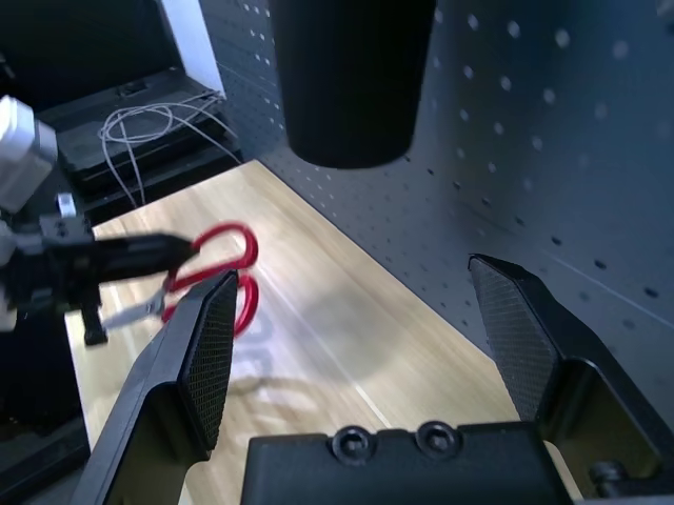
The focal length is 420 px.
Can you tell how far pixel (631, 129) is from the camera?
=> 6.7 inches.
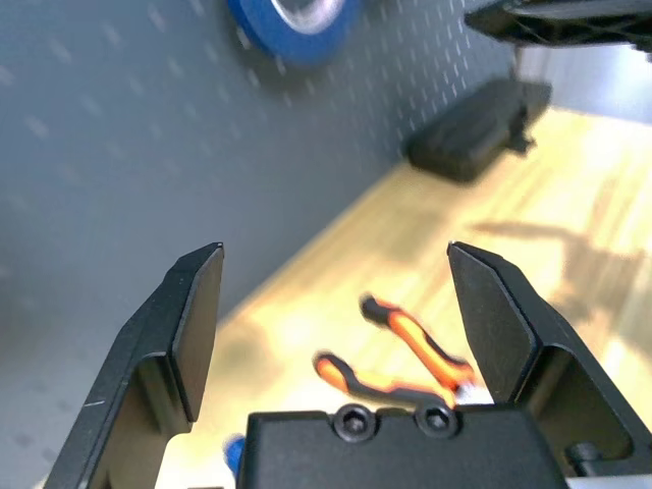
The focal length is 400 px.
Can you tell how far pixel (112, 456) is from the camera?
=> 2.6 inches.
